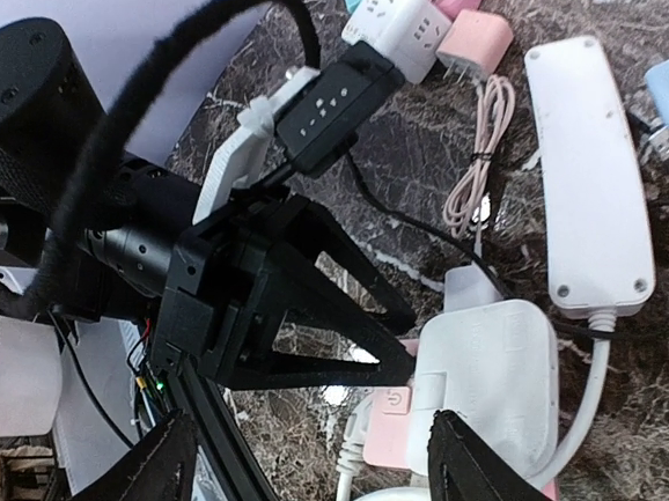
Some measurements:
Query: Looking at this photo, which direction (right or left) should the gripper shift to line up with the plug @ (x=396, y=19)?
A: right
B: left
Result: A: right
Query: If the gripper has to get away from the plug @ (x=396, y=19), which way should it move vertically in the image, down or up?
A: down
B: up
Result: A: down
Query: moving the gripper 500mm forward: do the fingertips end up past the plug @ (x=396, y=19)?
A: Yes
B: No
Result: A: Yes
